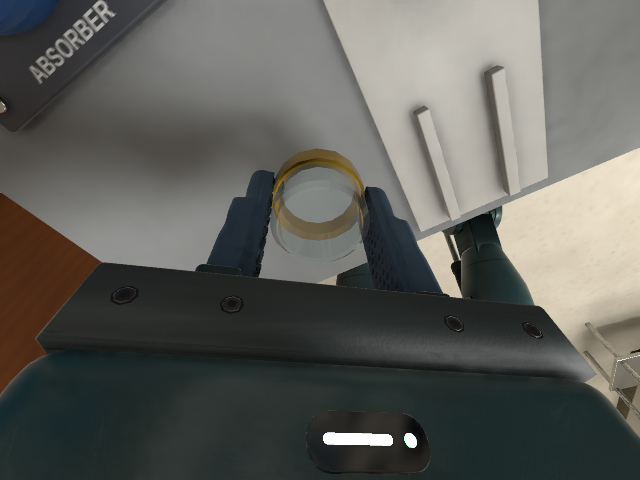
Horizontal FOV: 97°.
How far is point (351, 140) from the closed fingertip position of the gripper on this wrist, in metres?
0.067

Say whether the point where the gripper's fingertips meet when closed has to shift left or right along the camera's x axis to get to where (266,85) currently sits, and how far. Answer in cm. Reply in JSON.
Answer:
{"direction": "left", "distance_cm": 3.1}

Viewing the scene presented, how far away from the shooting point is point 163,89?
0.171 metres

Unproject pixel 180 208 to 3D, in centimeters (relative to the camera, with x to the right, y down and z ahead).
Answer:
(-10.9, -2.5, 22.2)

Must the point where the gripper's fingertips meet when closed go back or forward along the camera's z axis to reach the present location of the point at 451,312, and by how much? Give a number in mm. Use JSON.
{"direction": "back", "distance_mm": 82}

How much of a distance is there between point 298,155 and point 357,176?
0.099 feet

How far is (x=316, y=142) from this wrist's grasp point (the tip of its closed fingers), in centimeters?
6.2

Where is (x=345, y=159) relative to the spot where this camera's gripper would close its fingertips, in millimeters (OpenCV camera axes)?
(14, -16, -11)

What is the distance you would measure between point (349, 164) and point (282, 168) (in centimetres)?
3.3

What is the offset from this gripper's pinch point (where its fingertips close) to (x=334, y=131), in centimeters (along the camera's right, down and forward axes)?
(1.1, -4.9, 4.0)

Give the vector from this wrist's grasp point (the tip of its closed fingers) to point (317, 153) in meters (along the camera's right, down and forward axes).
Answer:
(0.000, -0.017, -0.017)

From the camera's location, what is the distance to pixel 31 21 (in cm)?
13.7

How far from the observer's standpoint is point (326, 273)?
0.895 feet

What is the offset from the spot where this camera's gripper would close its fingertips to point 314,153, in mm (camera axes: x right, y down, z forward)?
(-2, -17, -17)

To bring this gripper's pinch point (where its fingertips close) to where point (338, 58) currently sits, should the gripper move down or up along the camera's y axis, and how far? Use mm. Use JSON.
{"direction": "up", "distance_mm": 82}

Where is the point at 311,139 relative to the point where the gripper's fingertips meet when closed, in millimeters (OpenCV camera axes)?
(-5, -45, 42)

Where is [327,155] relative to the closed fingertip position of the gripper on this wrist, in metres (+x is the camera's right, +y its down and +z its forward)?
(0.005, -0.016, -0.017)

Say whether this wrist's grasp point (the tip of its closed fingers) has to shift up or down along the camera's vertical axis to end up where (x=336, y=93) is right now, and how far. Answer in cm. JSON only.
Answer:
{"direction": "up", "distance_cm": 6.8}

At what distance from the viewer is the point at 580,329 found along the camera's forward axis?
1.791 meters
